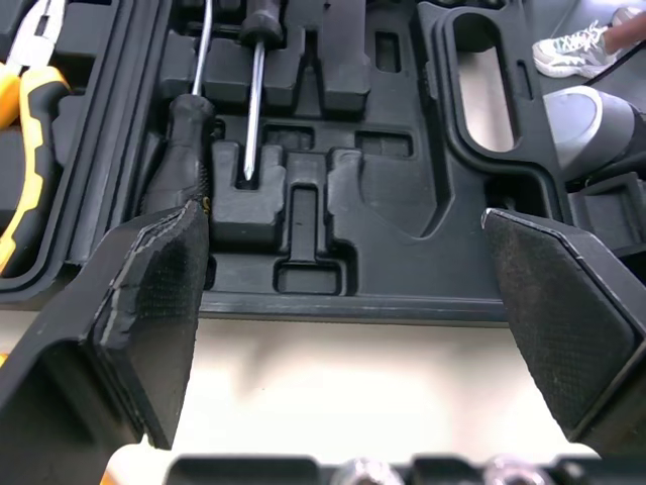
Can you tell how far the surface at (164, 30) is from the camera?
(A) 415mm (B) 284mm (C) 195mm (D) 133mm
C
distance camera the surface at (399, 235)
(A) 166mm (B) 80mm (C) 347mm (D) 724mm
A
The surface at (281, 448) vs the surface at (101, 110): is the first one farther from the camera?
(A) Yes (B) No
B
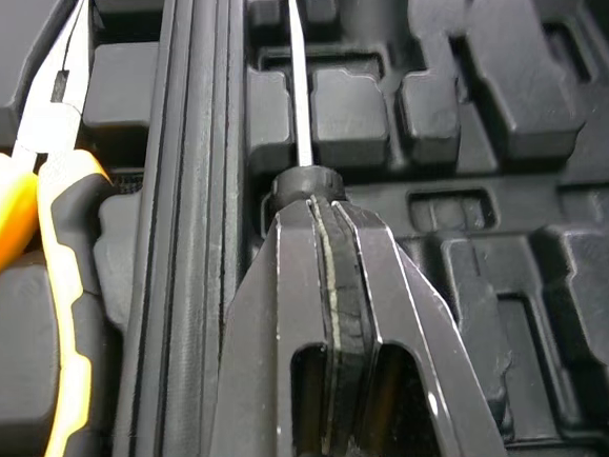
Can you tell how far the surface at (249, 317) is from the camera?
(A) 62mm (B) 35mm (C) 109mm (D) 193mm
A
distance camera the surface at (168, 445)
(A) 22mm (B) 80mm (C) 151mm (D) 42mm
B
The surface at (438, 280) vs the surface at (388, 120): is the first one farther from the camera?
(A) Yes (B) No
B
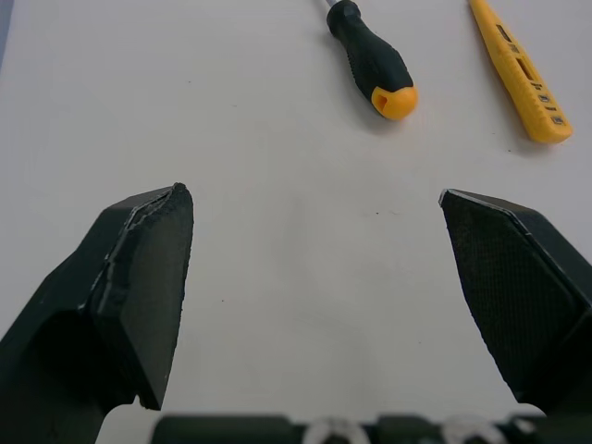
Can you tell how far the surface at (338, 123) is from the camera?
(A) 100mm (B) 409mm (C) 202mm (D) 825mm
C
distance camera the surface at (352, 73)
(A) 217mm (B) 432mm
A
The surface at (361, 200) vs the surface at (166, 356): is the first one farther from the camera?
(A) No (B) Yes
B
